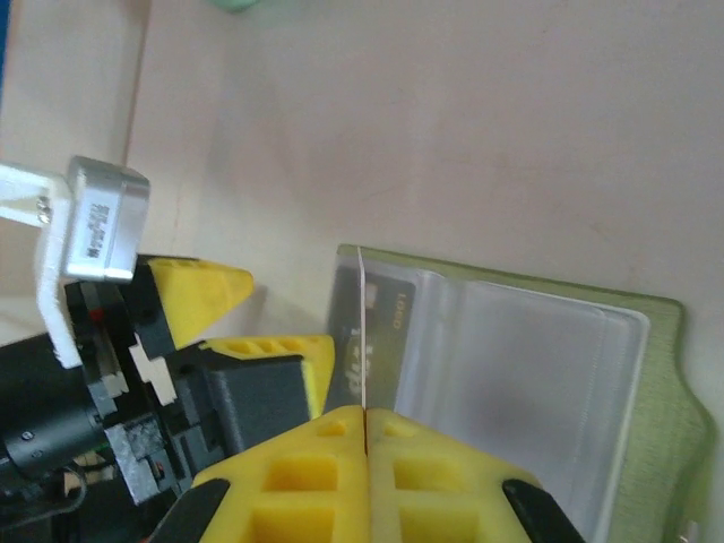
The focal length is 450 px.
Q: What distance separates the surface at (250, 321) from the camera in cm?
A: 30.8 centimeters
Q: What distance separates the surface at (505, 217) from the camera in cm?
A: 17.3 centimeters
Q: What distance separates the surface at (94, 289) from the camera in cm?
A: 21.7 centimeters
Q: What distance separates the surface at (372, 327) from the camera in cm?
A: 20.4 centimeters
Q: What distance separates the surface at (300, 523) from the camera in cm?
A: 6.0 centimeters
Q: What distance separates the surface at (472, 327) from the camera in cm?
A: 17.4 centimeters
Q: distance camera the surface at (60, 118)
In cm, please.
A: 54.6 centimeters
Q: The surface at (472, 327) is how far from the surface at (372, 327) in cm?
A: 4.9 centimeters
